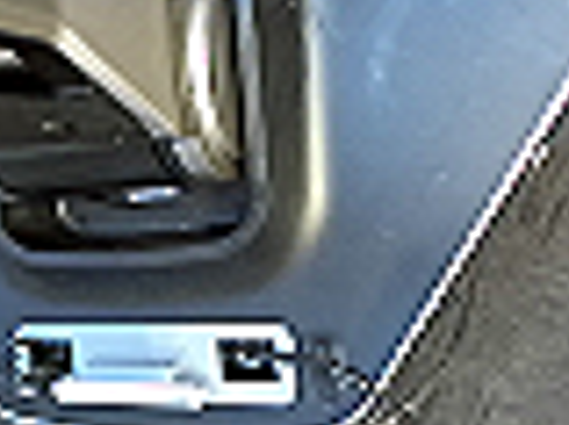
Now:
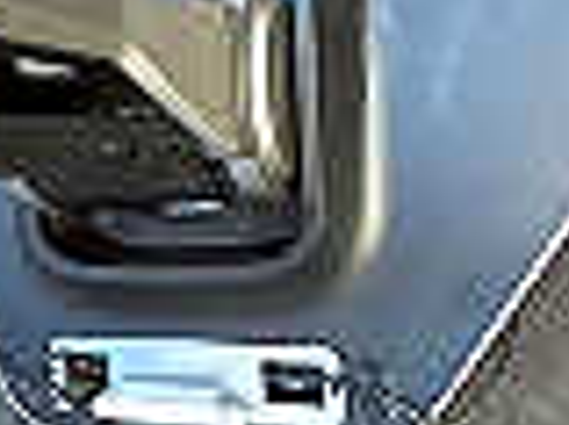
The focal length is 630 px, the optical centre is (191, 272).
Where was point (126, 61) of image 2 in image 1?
[59, 40]
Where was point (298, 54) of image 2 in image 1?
[241, 39]
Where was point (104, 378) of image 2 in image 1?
[68, 364]
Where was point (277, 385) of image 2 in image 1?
[234, 363]
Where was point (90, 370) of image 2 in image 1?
[53, 357]
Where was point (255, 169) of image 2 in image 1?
[198, 147]
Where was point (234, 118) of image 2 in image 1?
[175, 99]
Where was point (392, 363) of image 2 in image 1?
[341, 336]
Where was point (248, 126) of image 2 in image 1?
[190, 106]
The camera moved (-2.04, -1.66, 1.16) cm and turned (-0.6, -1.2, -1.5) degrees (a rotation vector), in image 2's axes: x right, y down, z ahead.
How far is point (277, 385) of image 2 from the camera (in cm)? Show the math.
Same point in image 1: (234, 363)
Lens distortion: small
Corrected for the turn = (234, 363) rotated by (0.6, 1.2, 1.5) degrees = (245, 358)
Shift in x = 245 - 277 = -32 px
Pixels from centre = 245 - 191 = 54 px
Depth = (focal length * move right - pixels from centre * move ahead) / shift = (630 * (-2.04) - 54 * 1.16) / (-32) = (-1285.2 - 62.64) / (-32) = -1347.84 / (-32) = 42.1 cm
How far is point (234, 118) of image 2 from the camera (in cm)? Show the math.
Same point in image 1: (175, 99)
Lens distortion: small
Corrected for the turn = (175, 99) rotated by (0.6, 1.2, 1.5) degrees = (193, 92)
Shift in x = 193 - 234 = -41 px
Pixels from centre = 193 - 191 = 2 px
Depth = (focal length * move right - pixels from centre * move ahead) / shift = (630 * (-2.04) - 2 * 1.16) / (-41) = (-1285.2 - 2.32) / (-41) = -1287.52 / (-41) = 31.4 cm
